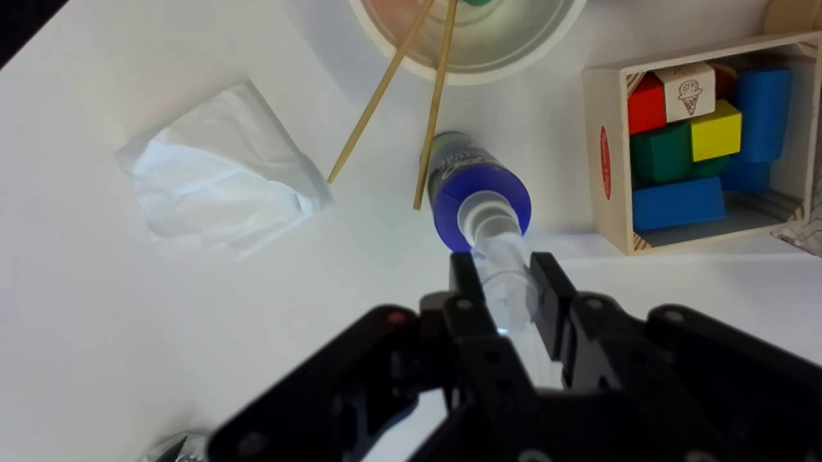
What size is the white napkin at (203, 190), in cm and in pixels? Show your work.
Real size ~ 13.0 cm
Edges: (148, 221), (292, 141)
Size in pixels = sqrt((292 - 148)**2 + (221 - 141)**2) = 165 px
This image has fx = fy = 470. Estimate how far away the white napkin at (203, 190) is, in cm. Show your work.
Depth = focal length * real size / size in pixels = 470 * 13.0 / 165 = 37.0 cm
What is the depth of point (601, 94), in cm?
33.2
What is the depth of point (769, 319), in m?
0.426
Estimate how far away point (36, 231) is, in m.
0.374
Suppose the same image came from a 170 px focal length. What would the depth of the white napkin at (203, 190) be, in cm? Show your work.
Depth = focal length * real size / size in pixels = 170 * 13.0 / 165 = 13.4 cm
